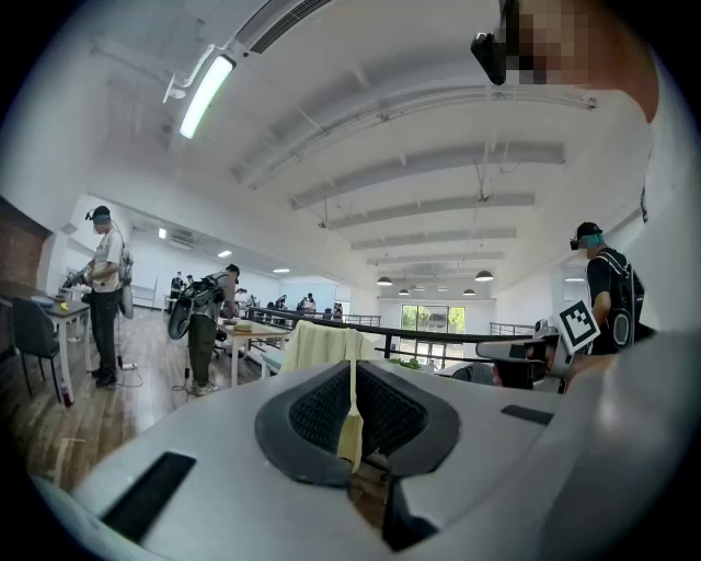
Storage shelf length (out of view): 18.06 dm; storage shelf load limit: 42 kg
### How far away does the garment at pixel (323, 350) sit from the point where this was shot in m?
0.60

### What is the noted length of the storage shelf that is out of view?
18.06 dm

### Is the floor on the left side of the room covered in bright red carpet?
No, the floor there looks like wooden planks.

### What's the distance from my viewpoint to pixel (251, 358) in m?
2.90

### For this image, determine the depth of pixel (382, 175). In m, please.
2.73

### Please tell me the depth of pixel (223, 168) as seen from the camera. In m, please.
2.46

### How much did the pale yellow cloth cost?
Can't tell from the photo.

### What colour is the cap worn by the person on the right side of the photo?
Black.

